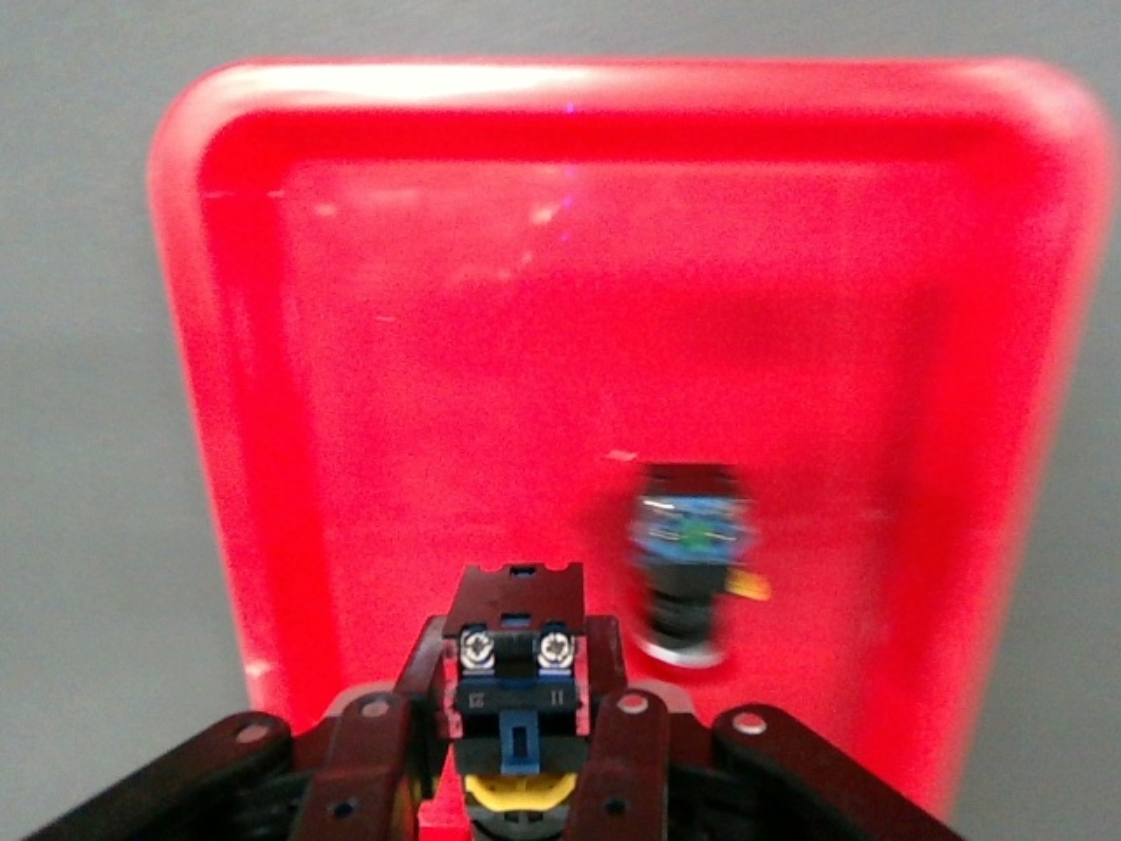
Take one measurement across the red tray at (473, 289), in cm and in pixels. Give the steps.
Physical span ≈ 27.1 cm
Edge pixels: (178, 333), (1042, 444)
Span in the image = √((1042 − 178)² + (444 − 333)²) = 871 px
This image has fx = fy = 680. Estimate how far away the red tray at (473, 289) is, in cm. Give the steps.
Depth = focal length × physical span / span in the image = 680 × 27.1 / 871 = 21.2 cm
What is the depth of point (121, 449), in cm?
24.8
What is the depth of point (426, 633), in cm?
15.0
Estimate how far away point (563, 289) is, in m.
0.222
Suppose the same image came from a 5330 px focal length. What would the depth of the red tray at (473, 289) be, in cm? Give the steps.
Depth = focal length × physical span / span in the image = 5330 × 27.1 / 871 = 165.8 cm
